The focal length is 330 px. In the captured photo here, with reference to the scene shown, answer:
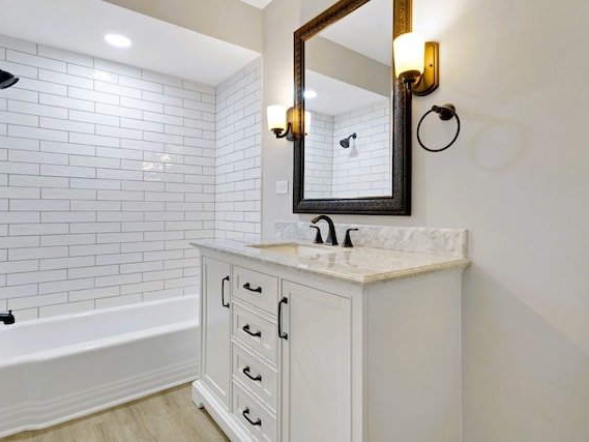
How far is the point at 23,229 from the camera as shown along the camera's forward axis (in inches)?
93.7

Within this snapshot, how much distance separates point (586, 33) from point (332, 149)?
1.16m

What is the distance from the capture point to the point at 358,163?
5.80 feet

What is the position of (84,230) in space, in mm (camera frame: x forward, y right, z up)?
(2599, -1623, -72)

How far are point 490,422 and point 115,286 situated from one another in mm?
2666

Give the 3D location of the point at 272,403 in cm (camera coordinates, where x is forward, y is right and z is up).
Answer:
(135, -9, -74)

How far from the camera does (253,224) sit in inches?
106

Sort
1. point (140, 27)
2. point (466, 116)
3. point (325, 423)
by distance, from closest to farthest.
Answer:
point (325, 423) → point (466, 116) → point (140, 27)

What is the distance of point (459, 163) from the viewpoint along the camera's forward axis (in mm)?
1350

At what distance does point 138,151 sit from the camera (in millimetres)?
2815

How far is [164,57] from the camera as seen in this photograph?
8.50 ft

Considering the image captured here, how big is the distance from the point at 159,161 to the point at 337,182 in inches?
70.0

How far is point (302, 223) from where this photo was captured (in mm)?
2148

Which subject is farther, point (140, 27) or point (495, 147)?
point (140, 27)

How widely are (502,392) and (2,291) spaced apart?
9.80ft

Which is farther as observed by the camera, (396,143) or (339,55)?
(339,55)

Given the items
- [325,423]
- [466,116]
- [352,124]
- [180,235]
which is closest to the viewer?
[325,423]

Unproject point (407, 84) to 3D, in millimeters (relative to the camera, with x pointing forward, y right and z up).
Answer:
(1363, 468, 566)

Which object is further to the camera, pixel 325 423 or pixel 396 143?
pixel 396 143

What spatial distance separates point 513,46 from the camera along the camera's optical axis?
119 cm

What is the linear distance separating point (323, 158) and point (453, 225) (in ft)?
2.95

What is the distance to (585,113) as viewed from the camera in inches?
40.7

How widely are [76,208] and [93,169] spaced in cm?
33
